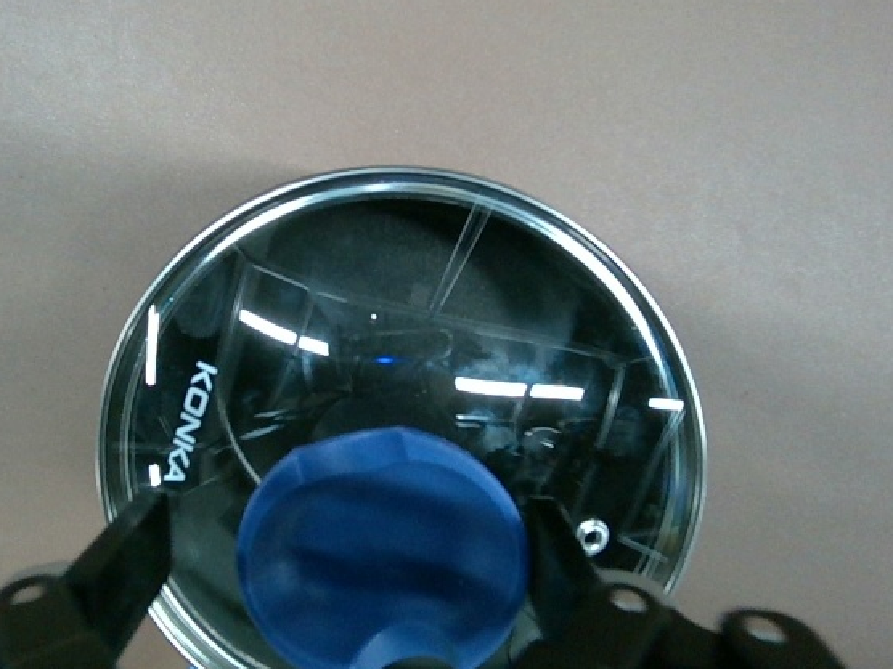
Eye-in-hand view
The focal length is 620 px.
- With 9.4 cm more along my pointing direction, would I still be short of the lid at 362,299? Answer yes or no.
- No.
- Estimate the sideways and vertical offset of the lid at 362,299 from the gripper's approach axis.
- Right: 0.2 cm, up: 5.9 cm.
